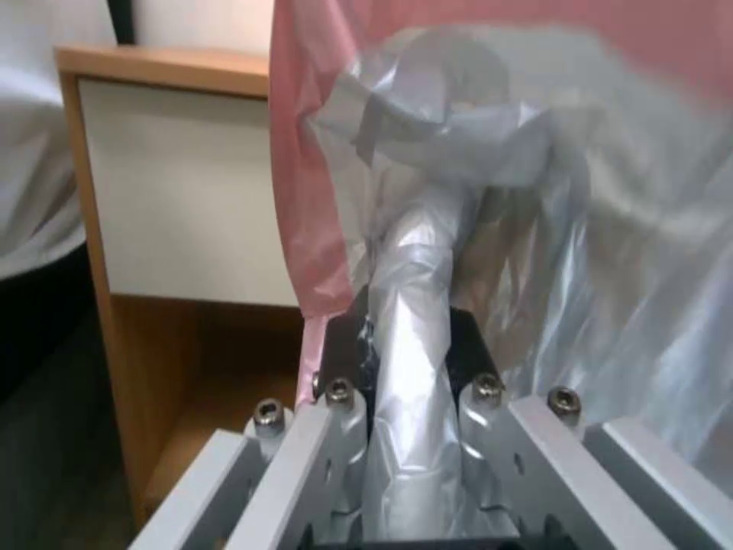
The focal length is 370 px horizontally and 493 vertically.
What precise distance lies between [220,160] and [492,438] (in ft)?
1.005

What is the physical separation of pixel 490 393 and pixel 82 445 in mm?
665

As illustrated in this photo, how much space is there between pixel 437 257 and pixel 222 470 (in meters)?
0.077

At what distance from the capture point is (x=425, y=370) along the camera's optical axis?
10.3 cm

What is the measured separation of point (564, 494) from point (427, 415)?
34 mm

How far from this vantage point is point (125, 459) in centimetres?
43.3

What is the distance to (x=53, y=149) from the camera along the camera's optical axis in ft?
1.213

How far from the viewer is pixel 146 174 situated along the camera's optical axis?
12.99 inches

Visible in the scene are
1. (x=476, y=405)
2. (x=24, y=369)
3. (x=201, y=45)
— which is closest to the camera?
(x=476, y=405)

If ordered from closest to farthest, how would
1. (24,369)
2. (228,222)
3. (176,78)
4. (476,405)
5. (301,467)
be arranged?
(301,467), (476,405), (176,78), (228,222), (24,369)

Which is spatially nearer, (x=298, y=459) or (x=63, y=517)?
(x=298, y=459)

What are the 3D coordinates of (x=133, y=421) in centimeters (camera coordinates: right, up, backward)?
(-26.7, -12.1, -42.5)

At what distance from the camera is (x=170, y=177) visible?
0.332 metres

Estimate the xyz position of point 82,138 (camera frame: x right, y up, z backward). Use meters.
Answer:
(-0.243, 0.091, -0.316)

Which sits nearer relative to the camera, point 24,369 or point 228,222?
point 228,222

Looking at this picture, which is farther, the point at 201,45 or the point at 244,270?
the point at 201,45

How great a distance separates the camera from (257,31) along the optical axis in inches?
23.13

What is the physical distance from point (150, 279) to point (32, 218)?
0.384 ft

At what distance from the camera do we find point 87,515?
0.497 meters

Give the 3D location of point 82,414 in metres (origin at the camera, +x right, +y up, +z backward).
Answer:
(-0.418, -0.147, -0.543)

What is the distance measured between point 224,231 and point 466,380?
0.299m

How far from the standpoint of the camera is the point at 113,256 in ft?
1.158

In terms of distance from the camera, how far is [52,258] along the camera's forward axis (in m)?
0.364
